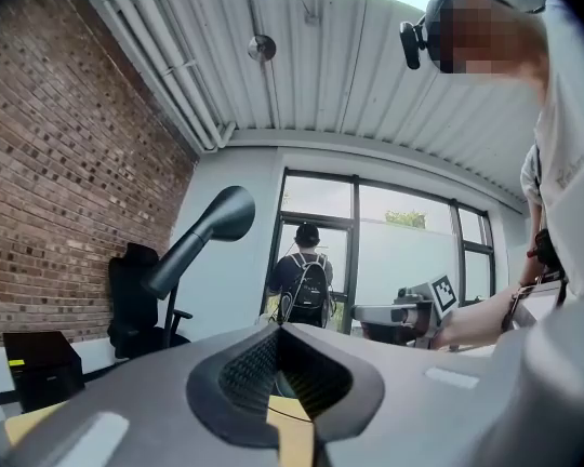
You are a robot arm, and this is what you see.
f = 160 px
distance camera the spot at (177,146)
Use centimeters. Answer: 149.5 cm
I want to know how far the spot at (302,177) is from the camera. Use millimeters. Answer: 2179 mm
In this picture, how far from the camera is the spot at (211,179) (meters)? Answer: 1.850 m
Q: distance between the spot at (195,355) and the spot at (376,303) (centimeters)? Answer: 204.6 cm
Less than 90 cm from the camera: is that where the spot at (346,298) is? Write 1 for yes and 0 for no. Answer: 0
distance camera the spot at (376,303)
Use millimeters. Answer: 1677 mm
